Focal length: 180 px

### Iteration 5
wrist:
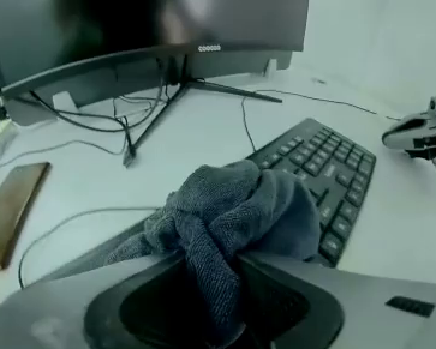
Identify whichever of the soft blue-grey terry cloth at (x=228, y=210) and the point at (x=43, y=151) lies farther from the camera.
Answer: The point at (x=43, y=151) is the farther one.

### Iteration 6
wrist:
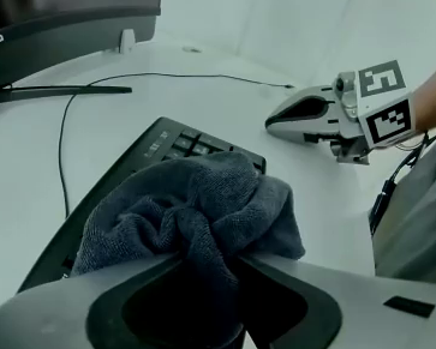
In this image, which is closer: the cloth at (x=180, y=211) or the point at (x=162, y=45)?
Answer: The cloth at (x=180, y=211) sits closer.

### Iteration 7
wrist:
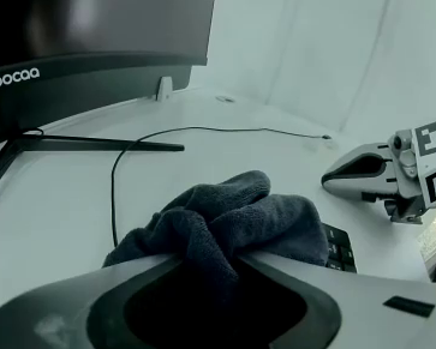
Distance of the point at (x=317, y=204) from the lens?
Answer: Estimated at 22.7 cm.
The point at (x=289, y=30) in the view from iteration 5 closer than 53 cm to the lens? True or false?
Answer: True.
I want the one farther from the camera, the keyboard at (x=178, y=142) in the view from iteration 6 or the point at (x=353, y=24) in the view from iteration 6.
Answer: The point at (x=353, y=24) in the view from iteration 6 is deeper.
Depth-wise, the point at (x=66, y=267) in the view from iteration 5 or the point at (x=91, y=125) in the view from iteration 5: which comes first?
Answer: The point at (x=66, y=267) in the view from iteration 5, it seems.
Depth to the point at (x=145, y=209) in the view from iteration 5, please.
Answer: Maybe 17.1 cm.
